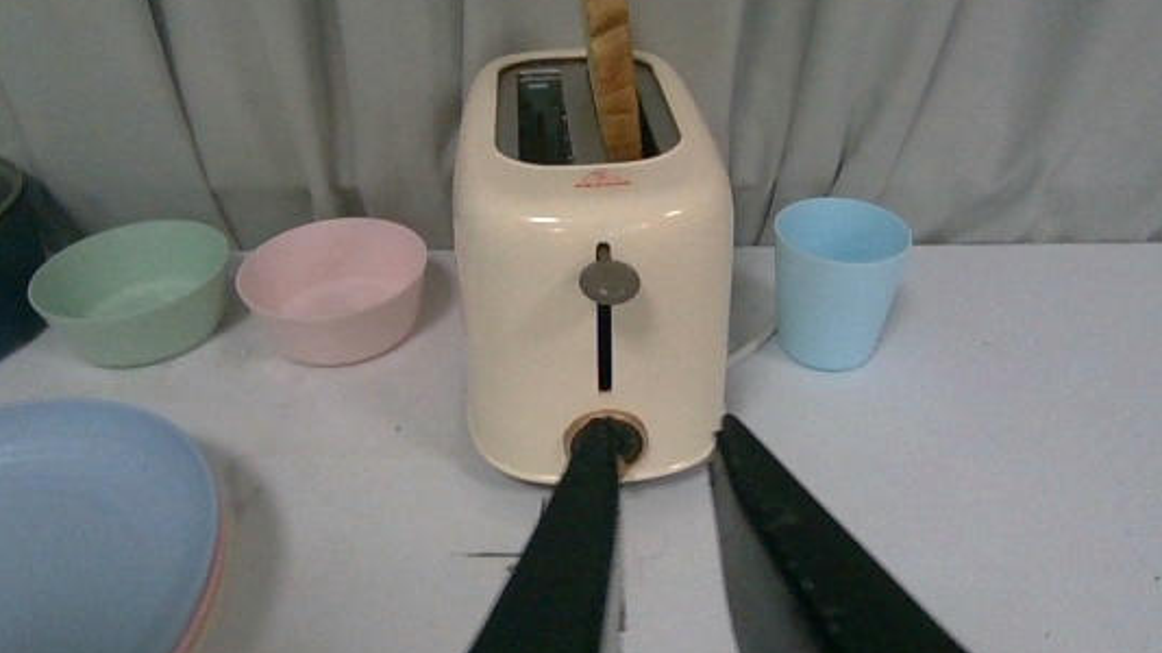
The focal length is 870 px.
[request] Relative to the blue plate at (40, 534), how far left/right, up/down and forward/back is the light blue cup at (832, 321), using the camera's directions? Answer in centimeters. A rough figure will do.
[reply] 40 cm right, then 9 cm up, then 8 cm forward
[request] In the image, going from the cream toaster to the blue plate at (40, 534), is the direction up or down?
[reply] Down
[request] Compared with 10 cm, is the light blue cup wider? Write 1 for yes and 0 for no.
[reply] 0
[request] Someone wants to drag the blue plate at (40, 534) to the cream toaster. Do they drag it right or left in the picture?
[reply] Right
